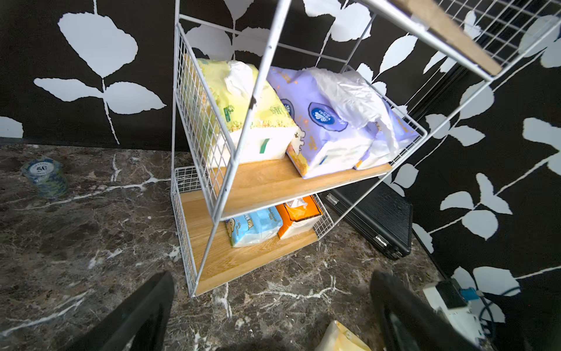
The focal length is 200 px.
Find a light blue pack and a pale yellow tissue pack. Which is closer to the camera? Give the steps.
Light blue pack: at (253, 226), depth ~ 38.0 cm
Pale yellow tissue pack: at (237, 100), depth ~ 18.4 cm
Depths: 18.4 < 38.0
Closer to the camera: pale yellow tissue pack
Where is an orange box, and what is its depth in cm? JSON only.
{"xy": [299, 214], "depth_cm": 41.6}
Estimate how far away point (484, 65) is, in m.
0.190
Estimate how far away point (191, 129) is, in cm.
22.0
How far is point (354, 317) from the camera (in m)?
0.408
